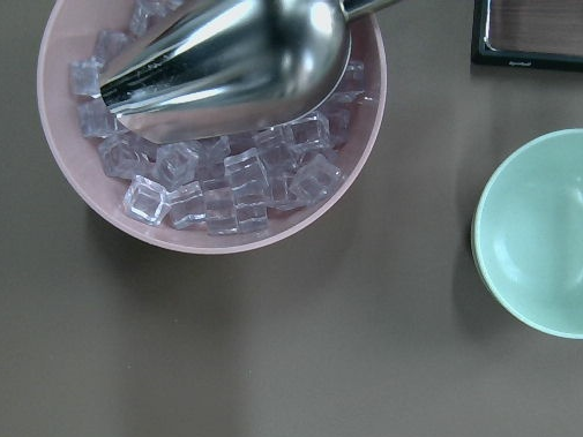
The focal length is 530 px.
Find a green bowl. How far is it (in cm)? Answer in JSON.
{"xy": [563, 236], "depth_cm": 38.3}
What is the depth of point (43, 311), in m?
0.40
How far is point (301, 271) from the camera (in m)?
0.40
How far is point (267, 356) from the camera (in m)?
0.39
